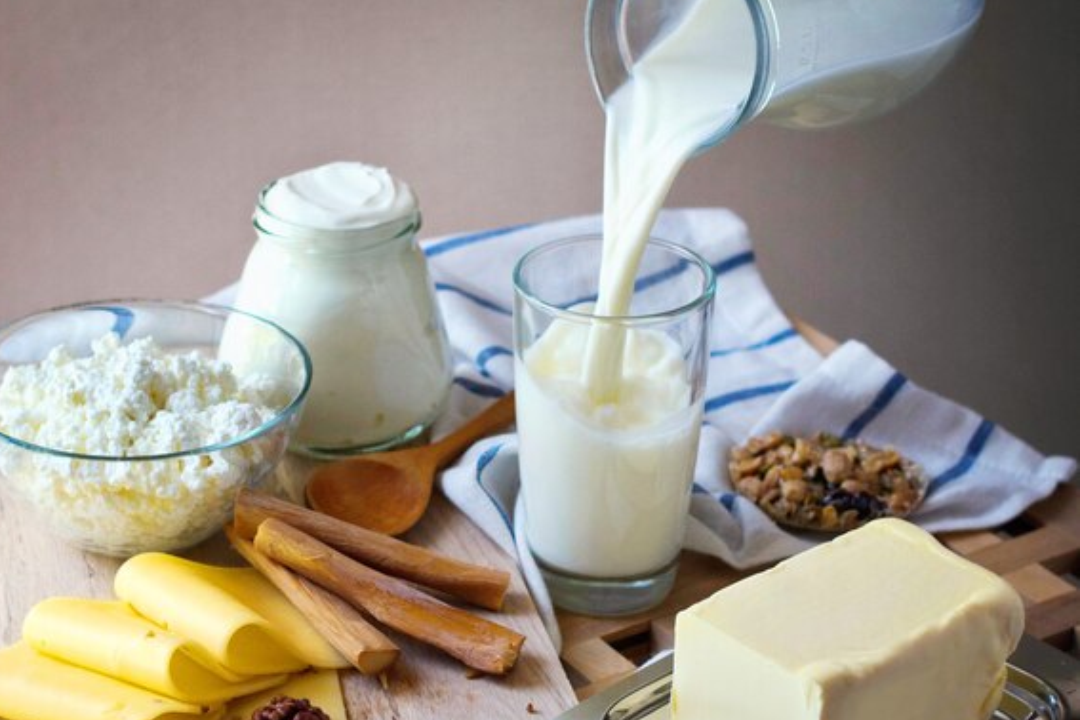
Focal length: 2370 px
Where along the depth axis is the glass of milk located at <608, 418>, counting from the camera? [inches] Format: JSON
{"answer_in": 34.3}
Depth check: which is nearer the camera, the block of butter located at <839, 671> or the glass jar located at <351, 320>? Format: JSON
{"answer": "block of butter"}
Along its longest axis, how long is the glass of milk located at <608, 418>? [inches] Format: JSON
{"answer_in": 5.4}
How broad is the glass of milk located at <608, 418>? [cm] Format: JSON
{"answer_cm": 6.8}
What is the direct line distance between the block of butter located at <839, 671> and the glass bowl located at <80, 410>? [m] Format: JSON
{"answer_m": 0.322}
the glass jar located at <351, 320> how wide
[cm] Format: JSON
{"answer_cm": 8.6}
